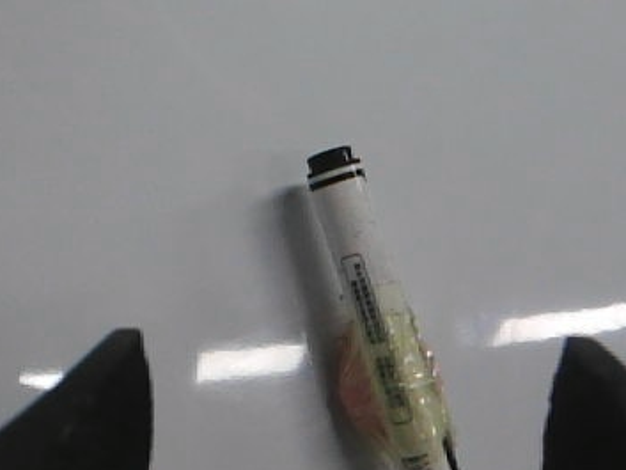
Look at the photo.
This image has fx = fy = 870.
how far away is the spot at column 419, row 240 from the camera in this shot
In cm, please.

The camera is 26.9 cm from the spot at column 419, row 240.

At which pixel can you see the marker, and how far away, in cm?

column 391, row 368, 24.5 cm

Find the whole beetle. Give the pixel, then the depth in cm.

I don't see any whole beetle in this image.

